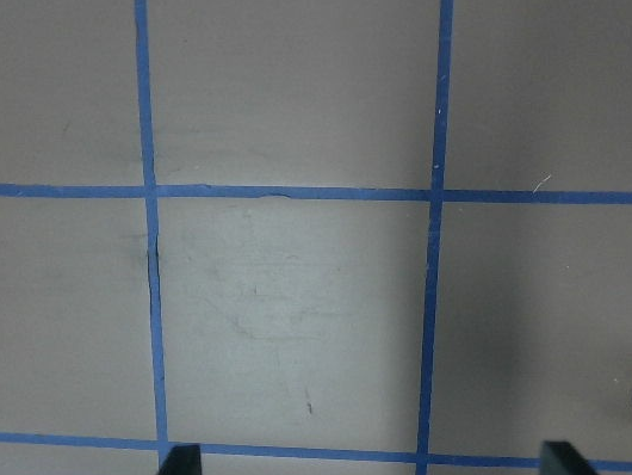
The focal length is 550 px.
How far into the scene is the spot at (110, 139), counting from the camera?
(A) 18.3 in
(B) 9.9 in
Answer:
A
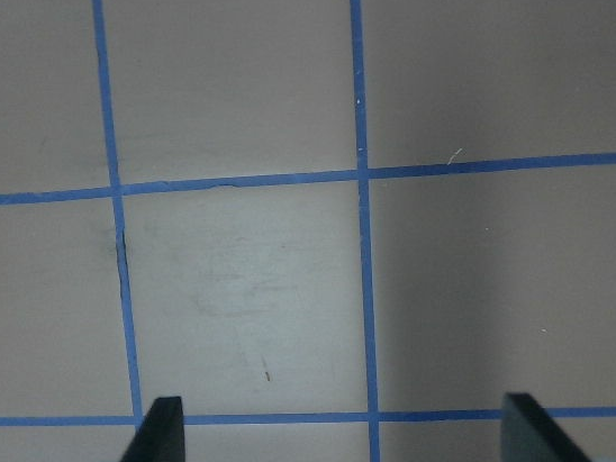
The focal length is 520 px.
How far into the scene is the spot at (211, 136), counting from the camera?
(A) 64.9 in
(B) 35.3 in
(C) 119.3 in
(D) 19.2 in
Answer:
D
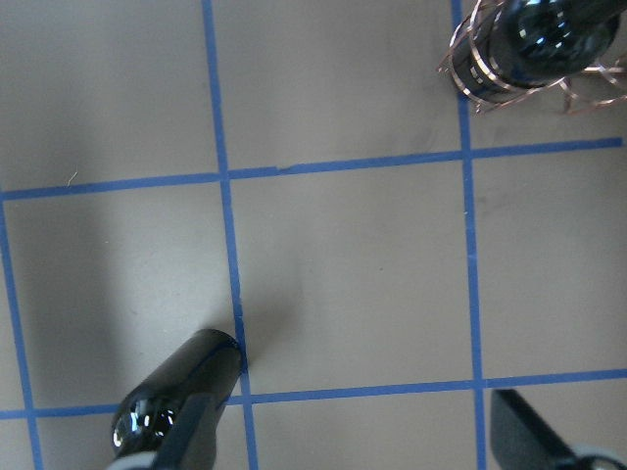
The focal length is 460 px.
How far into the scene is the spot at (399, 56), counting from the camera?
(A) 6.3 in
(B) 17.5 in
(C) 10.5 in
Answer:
B
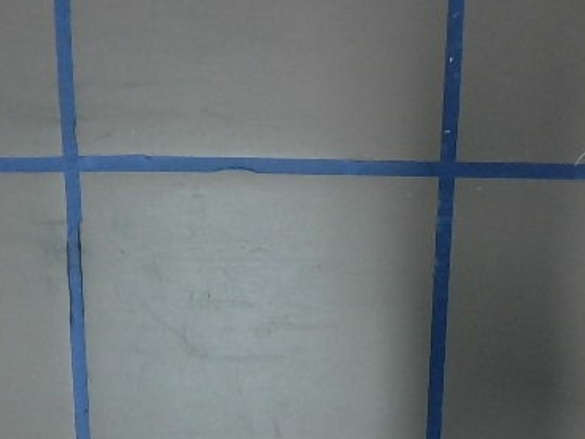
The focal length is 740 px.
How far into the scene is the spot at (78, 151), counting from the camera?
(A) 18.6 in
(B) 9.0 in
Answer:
A
